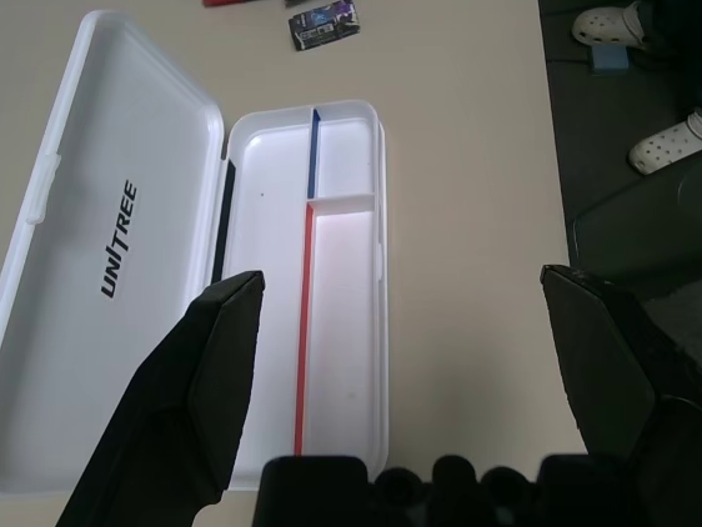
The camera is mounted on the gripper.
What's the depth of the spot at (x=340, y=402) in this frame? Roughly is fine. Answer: 0.22m.
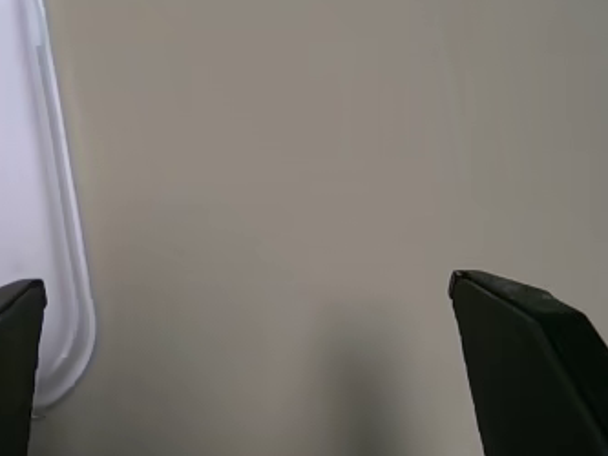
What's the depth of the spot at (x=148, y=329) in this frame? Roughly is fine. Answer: 0.16m.
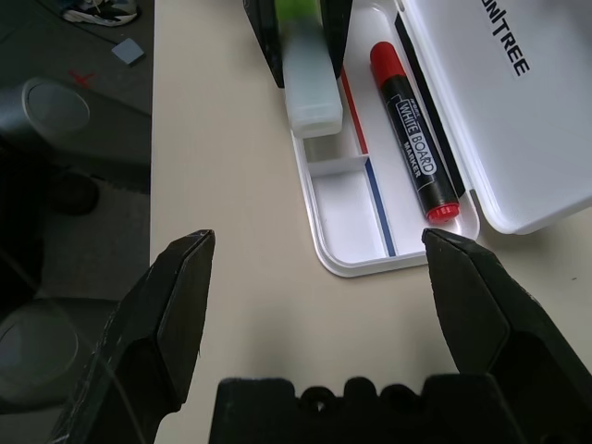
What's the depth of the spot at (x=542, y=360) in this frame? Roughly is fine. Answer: 0.07m.
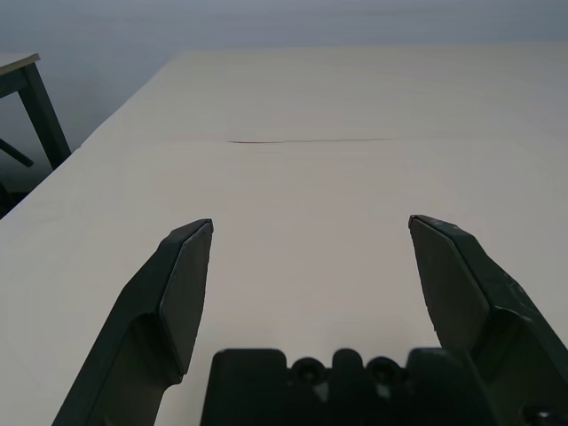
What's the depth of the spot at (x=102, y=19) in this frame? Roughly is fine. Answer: 0.93m.
